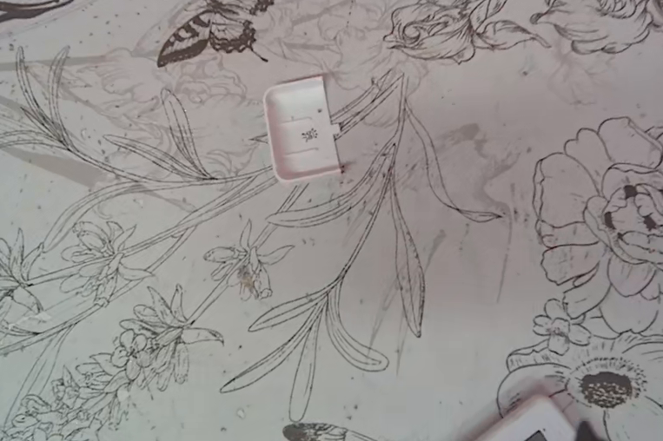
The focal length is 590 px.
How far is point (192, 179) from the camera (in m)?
0.33
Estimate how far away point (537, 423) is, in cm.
25.7
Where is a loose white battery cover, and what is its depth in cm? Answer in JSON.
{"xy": [304, 128], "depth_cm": 32.6}
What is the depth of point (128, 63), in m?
0.36
